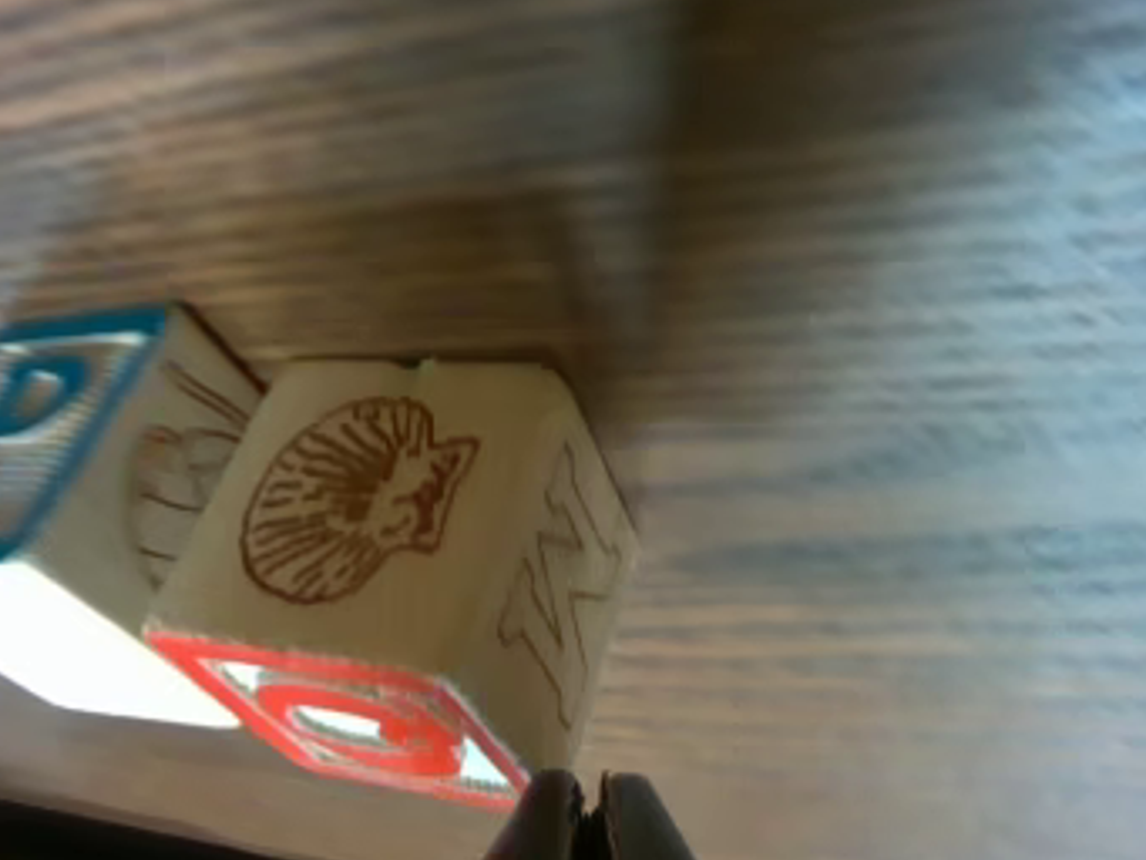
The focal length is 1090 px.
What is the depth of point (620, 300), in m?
0.09
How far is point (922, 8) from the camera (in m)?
0.06
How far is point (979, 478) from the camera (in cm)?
9.3
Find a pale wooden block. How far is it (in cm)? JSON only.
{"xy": [398, 582], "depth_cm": 8.6}
